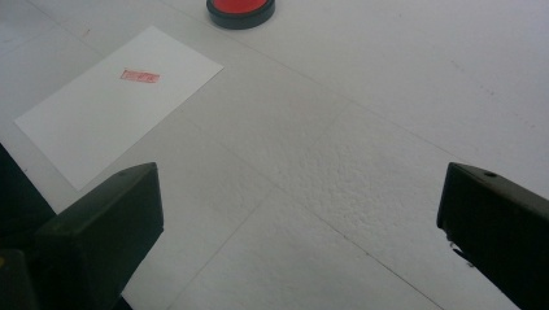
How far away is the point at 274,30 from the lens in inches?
10.62

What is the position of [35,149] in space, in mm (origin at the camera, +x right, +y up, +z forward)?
(-187, 4, 217)

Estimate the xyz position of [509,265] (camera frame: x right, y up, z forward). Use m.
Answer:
(0.055, -0.026, 0.066)

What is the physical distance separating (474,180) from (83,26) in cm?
36.2

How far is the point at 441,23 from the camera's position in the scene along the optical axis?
0.259m

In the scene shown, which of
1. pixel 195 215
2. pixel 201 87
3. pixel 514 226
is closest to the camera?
pixel 514 226

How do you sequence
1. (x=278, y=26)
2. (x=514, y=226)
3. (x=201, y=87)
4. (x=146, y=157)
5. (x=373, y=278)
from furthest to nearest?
(x=278, y=26)
(x=201, y=87)
(x=146, y=157)
(x=373, y=278)
(x=514, y=226)

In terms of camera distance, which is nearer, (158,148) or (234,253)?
(234,253)

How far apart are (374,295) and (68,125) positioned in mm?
256

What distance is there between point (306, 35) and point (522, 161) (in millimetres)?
193

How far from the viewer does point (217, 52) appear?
0.849 feet

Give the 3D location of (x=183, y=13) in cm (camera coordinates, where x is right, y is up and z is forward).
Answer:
(-9.5, 14.8, 29.2)

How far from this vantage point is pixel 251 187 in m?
0.190

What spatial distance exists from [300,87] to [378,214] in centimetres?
11.7

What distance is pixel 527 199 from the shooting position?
6.5cm

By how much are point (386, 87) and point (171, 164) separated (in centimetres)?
17.6

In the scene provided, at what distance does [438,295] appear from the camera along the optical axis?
15.1 cm

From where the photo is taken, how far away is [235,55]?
25.6cm

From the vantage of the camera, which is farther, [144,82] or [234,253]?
[144,82]

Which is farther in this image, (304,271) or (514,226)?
(304,271)

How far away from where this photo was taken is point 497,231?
6.8 centimetres

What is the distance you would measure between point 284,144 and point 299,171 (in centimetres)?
2.4

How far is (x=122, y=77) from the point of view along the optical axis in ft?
0.823
